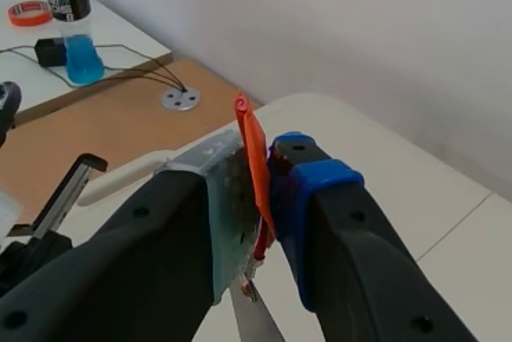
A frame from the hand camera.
How far does the blue liquid at pixel (83, 63) lie from the point of view of this shot?
=> 104.1 centimetres
From this photo, how wide is the blue liquid at pixel (83, 63)?
=> 6.1 centimetres
How long is the blue liquid at pixel (83, 63) please?
=> 9.3 centimetres
